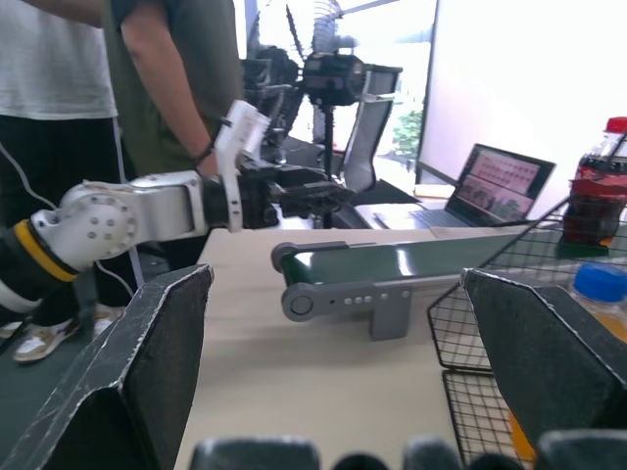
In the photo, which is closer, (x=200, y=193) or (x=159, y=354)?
(x=159, y=354)

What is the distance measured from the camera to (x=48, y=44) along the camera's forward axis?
1002mm

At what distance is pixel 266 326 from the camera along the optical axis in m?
0.436

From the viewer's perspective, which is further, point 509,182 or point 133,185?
point 509,182

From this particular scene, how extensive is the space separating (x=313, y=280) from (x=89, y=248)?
0.204 m

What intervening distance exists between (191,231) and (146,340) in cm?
30.6

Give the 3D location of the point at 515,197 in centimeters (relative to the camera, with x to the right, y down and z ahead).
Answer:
(50.3, -9.0, 93.6)

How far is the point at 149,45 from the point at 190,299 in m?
0.782

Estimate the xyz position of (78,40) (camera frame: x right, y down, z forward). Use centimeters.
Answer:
(-62.3, -52.5, 103.5)

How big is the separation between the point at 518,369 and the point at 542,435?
13mm

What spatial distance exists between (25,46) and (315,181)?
40.94 inches

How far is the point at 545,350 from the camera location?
0.072 meters

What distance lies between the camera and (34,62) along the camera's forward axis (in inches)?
39.61

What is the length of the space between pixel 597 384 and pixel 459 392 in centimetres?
33.0

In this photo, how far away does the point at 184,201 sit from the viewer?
34.6 cm

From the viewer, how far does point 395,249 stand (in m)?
0.472

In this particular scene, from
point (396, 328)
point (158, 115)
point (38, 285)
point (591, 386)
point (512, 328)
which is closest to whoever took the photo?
point (591, 386)

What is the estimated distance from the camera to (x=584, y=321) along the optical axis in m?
0.068

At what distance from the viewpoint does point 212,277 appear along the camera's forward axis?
10.0 cm

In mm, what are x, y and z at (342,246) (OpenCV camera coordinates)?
(40, 14, 470)

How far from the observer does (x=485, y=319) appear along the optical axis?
9.5cm

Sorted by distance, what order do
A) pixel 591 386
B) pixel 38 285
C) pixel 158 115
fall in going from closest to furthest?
1. pixel 591 386
2. pixel 38 285
3. pixel 158 115

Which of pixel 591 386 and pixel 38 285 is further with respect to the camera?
pixel 38 285
